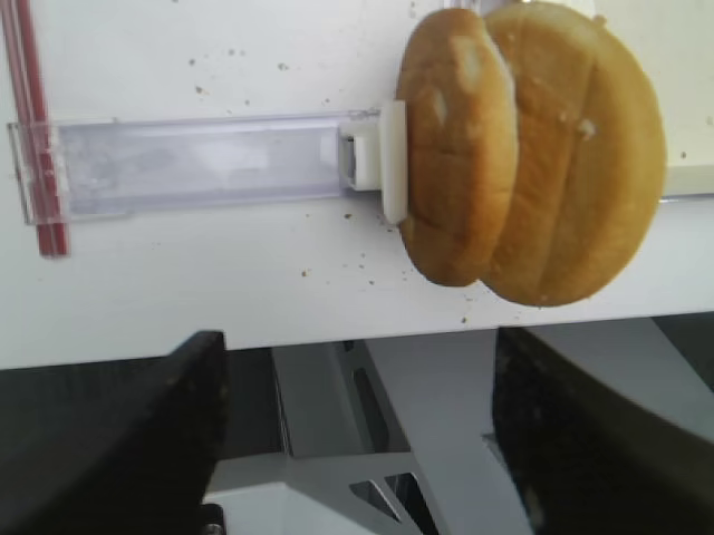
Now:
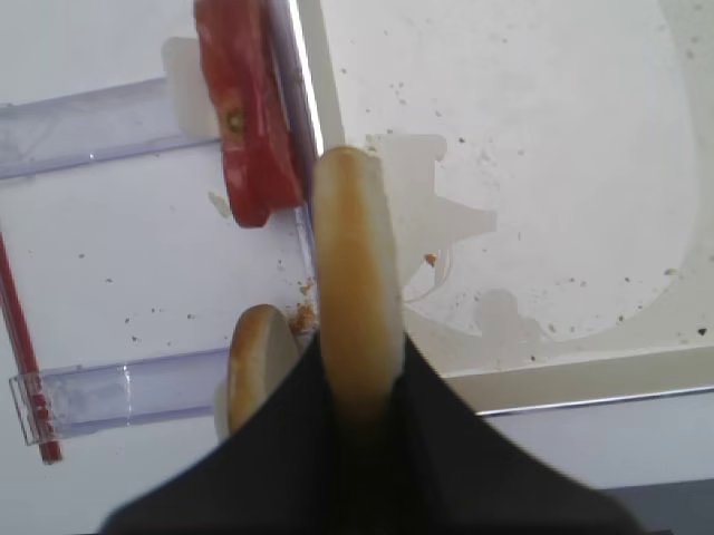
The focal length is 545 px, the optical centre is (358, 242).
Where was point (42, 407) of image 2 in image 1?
[52, 172]
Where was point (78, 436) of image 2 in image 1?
[99, 222]
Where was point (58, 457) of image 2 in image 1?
[65, 251]
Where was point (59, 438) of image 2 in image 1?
[71, 221]
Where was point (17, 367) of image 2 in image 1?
[18, 114]
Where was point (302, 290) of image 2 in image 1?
hidden
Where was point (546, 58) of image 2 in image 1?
out of view
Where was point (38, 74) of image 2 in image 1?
out of view
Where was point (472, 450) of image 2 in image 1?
on the gripper
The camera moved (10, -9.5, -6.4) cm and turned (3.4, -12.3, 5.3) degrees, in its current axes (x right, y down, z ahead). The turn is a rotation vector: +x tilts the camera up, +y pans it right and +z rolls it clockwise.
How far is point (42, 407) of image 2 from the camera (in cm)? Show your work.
Match in image 1: (52, 172)
Lens distortion: small
Without the rotation = (52, 172) rotated by (-3.4, 12.3, -5.3) degrees = (189, 230)
Disparity in y = 230 − 407 = -177 px
Pixels from centre = 230 − 242 = -12 px
Depth = (focal length × move down − pixels from centre × move ahead) / disparity = (545 × (-9.5) − (-12) × (-6.4)) / (-177) = (-5177.5 − 76.8) / (-177) = -5254.3 / (-177) = 29.7 cm
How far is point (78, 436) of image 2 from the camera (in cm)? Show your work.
Match in image 1: (99, 222)
Lens distortion: small
Without the rotation = (99, 222) rotated by (-3.4, 12.3, -5.3) degrees = (232, 272)
Disparity in y = 272 − 436 = -164 px
Pixels from centre = 272 − 242 = 30 px
Depth = (focal length × move down − pixels from centre × move ahead) / disparity = (545 × (-9.5) − 30 × (-6.4)) / (-164) = (-5177.5 − (-192)) / (-164) = -4985.5 / (-164) = 30.4 cm
